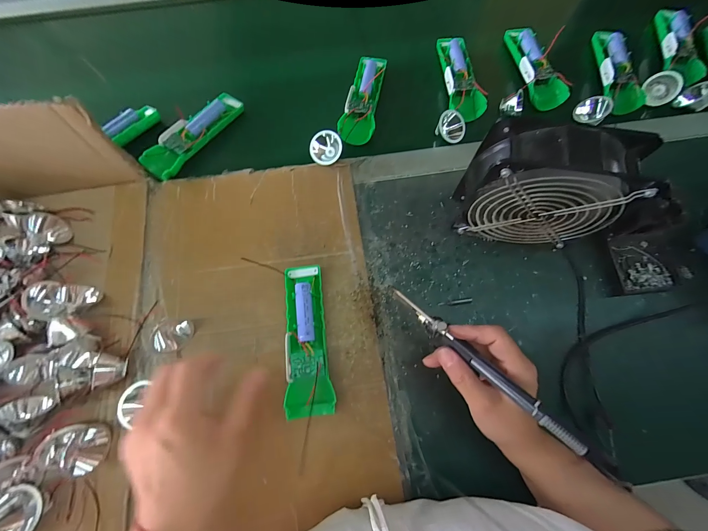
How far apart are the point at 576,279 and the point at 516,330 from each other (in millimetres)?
96

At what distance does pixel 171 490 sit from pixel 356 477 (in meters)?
0.175

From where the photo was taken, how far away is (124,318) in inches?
13.63

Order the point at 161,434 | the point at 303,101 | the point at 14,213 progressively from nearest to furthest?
the point at 161,434 → the point at 14,213 → the point at 303,101

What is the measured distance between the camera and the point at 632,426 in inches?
19.95

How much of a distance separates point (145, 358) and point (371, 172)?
350 millimetres

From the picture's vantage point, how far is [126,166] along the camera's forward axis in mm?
368

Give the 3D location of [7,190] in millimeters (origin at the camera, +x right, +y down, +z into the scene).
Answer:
(-420, -91, 368)

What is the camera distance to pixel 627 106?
1.220 feet

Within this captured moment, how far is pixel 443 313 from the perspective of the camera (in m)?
0.363

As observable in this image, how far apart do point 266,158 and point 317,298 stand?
1.535 ft

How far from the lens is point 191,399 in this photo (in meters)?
0.227

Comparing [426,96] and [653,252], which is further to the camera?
[426,96]

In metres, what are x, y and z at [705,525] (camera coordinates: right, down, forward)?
(0.861, 0.635, 0.742)

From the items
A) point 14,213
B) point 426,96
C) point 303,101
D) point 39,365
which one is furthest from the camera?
point 303,101

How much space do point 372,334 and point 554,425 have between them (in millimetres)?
184

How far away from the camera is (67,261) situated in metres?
0.353

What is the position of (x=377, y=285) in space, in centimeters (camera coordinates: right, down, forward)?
(2.9, 2.4, 37.3)

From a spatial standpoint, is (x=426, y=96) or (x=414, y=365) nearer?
(x=414, y=365)

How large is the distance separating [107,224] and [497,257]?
48.5 cm

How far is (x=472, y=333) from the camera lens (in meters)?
0.274

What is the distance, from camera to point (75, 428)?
291mm
